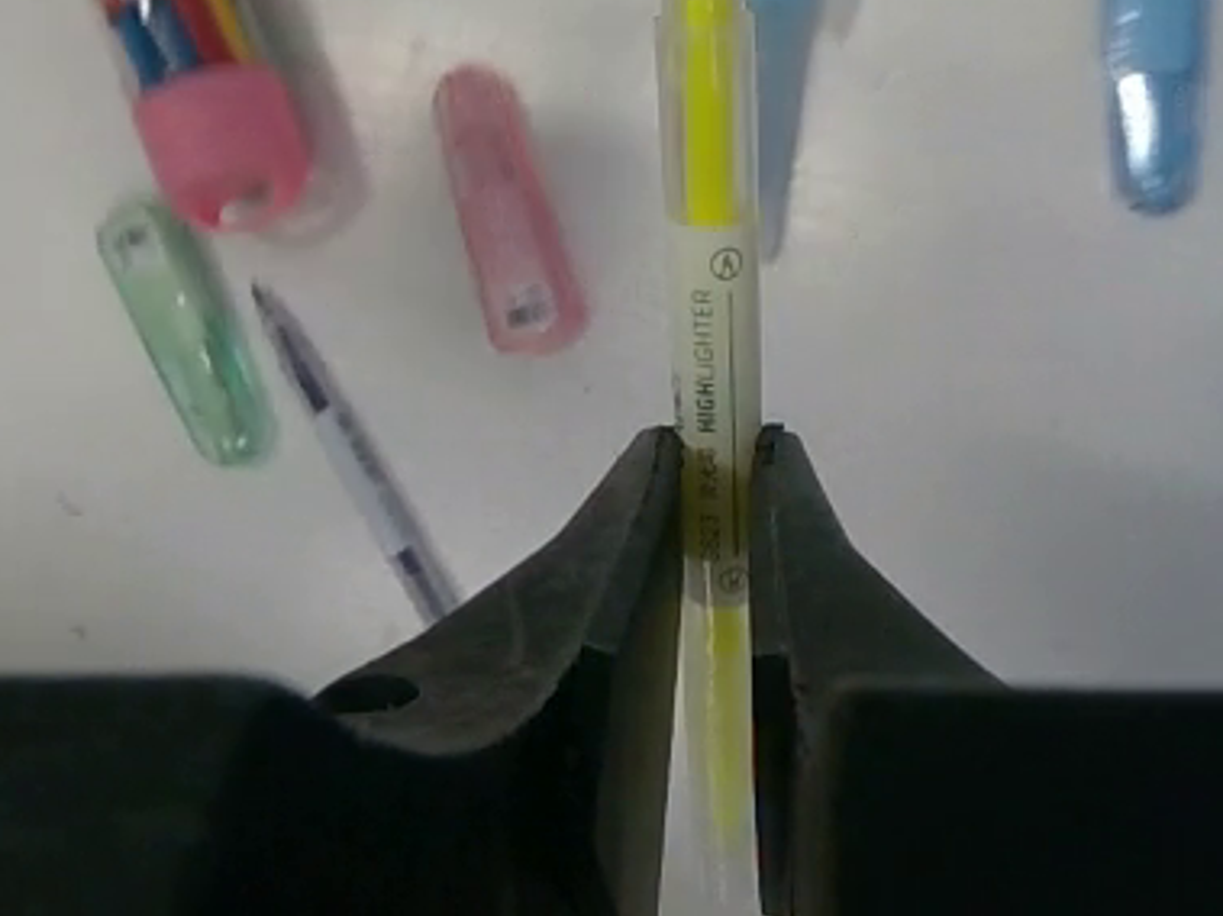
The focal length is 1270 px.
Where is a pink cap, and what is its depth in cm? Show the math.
Location: (217, 130)
Edges: (200, 73), (251, 226)
Span in the image = √((251 − 200)² + (226 − 73)²) = 161 px
Actual span ≈ 4.6 cm
Depth = focal length × actual span / span in the image = 1270 × 4.6 / 161 = 36.3 cm
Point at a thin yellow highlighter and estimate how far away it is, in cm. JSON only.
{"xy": [708, 33], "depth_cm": 12.7}
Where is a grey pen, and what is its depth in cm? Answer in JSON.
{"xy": [356, 462], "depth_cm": 38.1}
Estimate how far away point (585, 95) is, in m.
0.373
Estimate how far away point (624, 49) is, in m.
0.372
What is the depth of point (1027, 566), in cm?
35.7
